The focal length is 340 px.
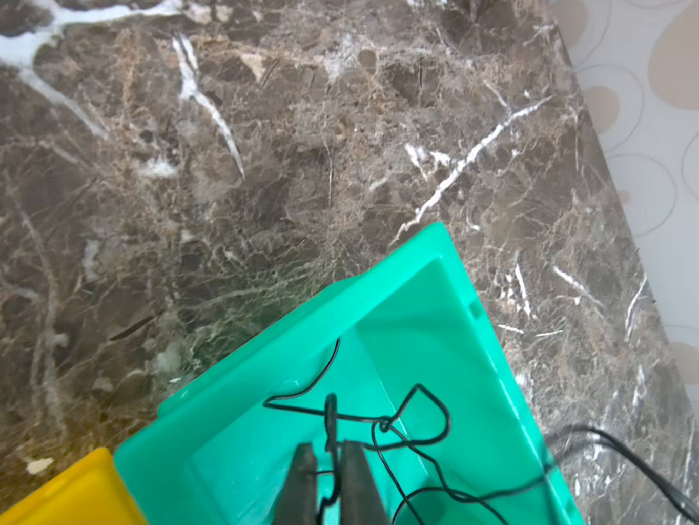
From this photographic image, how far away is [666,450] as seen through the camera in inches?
14.91

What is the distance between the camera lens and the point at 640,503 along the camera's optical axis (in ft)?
1.097

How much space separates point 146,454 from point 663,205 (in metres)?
0.585

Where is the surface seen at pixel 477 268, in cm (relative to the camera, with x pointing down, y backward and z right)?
(0.5, -26.3, 9.4)

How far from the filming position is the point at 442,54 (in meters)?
0.285

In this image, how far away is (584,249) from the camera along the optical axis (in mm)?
356

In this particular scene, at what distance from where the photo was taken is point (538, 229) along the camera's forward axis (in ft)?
1.040

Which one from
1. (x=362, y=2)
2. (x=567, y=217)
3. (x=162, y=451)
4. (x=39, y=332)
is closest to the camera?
(x=162, y=451)

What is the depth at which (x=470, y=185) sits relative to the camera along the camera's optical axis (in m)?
0.276

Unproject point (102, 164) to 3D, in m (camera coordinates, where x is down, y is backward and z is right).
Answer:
(-0.039, -0.141, -0.106)

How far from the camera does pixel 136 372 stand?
135 mm

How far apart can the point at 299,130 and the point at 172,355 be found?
0.130 m

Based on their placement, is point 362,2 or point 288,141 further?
point 362,2

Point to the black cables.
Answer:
[384,424]

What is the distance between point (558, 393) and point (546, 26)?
1.173 feet

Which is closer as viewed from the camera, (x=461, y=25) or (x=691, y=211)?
(x=461, y=25)

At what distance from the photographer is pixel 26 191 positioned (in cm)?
12.6

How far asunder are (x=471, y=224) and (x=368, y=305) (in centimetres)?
18.5
